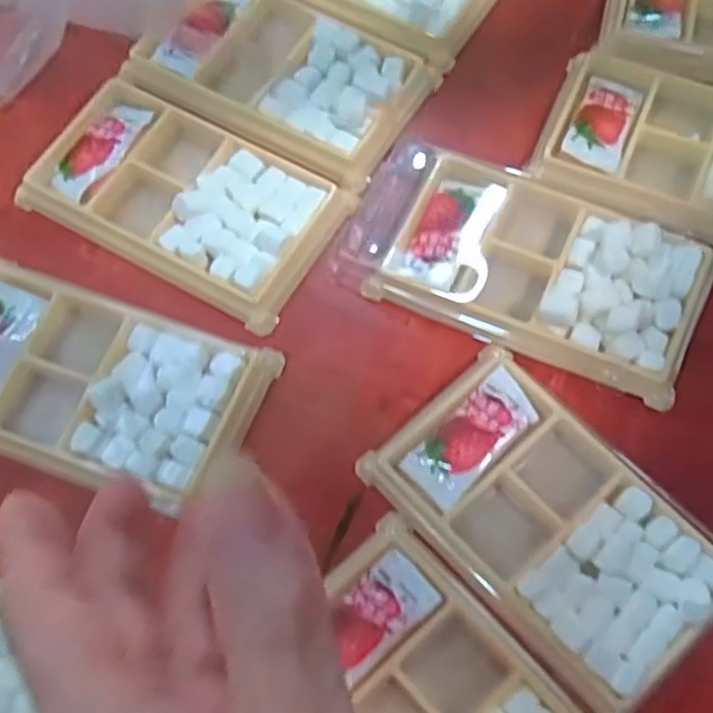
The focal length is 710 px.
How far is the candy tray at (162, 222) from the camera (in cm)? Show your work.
Endpoints: (56, 138), (307, 274)
True size ≈ 12.9 cm
Size in the image = √((307 − 56)² + (274 − 138)²) = 285 px
Depth = focal length × true size ÷ size in the image = 710 × 12.9 ÷ 285 = 32.1 cm
